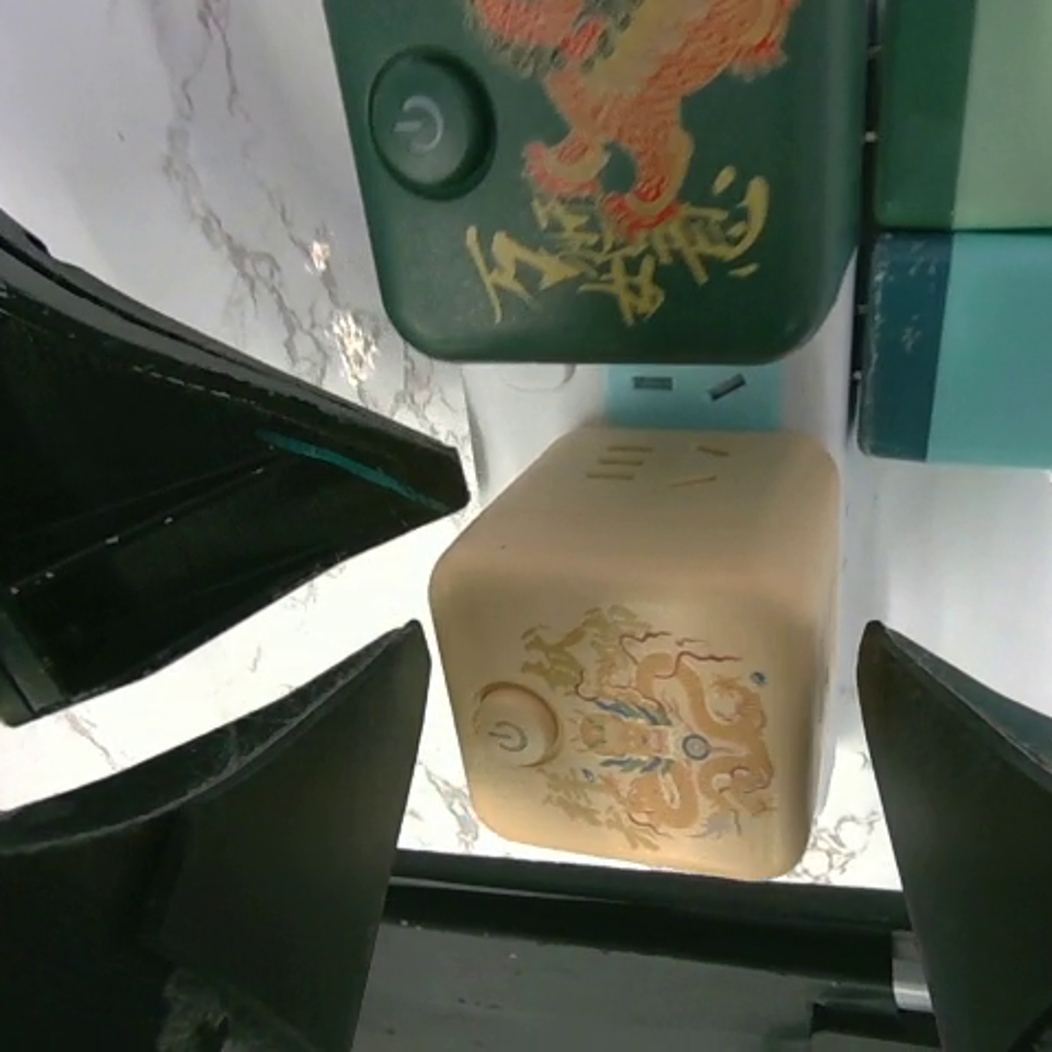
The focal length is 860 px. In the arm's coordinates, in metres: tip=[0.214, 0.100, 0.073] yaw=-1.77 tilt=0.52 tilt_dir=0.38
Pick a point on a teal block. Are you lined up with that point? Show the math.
Teal block: at (1007, 340)
Where the gripper would land: (640, 647)
Gap right in the image: about 0.054 m
Gap up in the image: about 0.049 m
Image right, in the arm's axes = (cos(yaw), sin(yaw)) = (cos(-1.77), sin(-1.77)) = (-0.198, -0.980)
Image up, in the arm's axes = (-sin(yaw), cos(yaw)) = (0.980, -0.198)
Move = gap right * image right + gap up * image up = 0.054 * (-0.198, -0.980) + 0.049 * (0.980, -0.198) = (0.037, -0.063) m
Target = tip + move = (0.214, 0.100) + (0.037, -0.063) = (0.251, 0.037) m
Distance to move = sqrt(0.037^2 + (-0.063)^2) = 0.073 m
Lined up (within 0.02 m)? 0.073 >= 0.02, so no
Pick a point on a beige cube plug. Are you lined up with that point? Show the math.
Beige cube plug: at (634, 581)
Where the gripper would land: (640, 647)
Gap right in the image: about 0.006 m
Gap up in the image: about 0.025 m
Image right, in the arm's axes = (cos(yaw), sin(yaw)) = (cos(-1.77), sin(-1.77)) = (-0.198, -0.980)
Image up, in the arm's axes = (-sin(yaw), cos(yaw)) = (0.980, -0.198)
Move = gap right * image right + gap up * image up = 0.006 * (-0.198, -0.980) + 0.025 * (0.980, -0.198) = (0.023, -0.011) m
Target = tip + move = (0.214, 0.100) + (0.023, -0.011) = (0.237, 0.089) m
Distance to move = sqrt(0.023^2 + (-0.011)^2) = 0.025 m
Lined up (within 0.02 m)? 0.025 >= 0.02, so no
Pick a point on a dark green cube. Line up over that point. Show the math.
Dark green cube: at (612, 176)
Where the gripper would land: (640, 647)
Gap right in the image: about 0.006 m (measured in the arm's xy plane; from this camera angle, the point appears left of the landing spot)
Gap up in the image: about 0.078 m
Image right, in the arm's axes = (cos(yaw), sin(yaw)) = (cos(-1.77), sin(-1.77)) = (-0.198, -0.980)
Image up, in the arm's axes = (-sin(yaw), cos(yaw)) = (0.980, -0.198)
Move = gap right * image right + gap up * image up = 0.006 * (-0.198, -0.980) + 0.078 * (0.980, -0.198) = (0.075, -0.021) m
Target = tip + move = (0.214, 0.100) + (0.075, -0.021) = (0.289, 0.079) m
Distance to move = sqrt(0.075^2 + (-0.021)^2) = 0.078 m
Lined up already (within 0.02 m)? 0.078 >= 0.02, so no
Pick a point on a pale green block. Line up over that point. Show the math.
Pale green block: at (1039, 110)
Where the gripper would land: (640, 647)
Gap right in the image: about 0.054 m
Gap up in the image: about 0.085 m
Image right, in the arm's axes = (cos(yaw), sin(yaw)) = (cos(-1.77), sin(-1.77)) = (-0.198, -0.980)
Image up, in the arm's axes = (-sin(yaw), cos(yaw)) = (0.980, -0.198)
Move = gap right * image right + gap up * image up = 0.054 * (-0.198, -0.980) + 0.085 * (0.980, -0.198) = (0.073, -0.070) m
Target = tip + move = (0.214, 0.100) + (0.073, -0.070) = (0.287, 0.030) m
Distance to move = sqrt(0.073^2 + (-0.070)^2) = 0.101 m
Lined up already (within 0.02 m)? 0.101 >= 0.02, so no
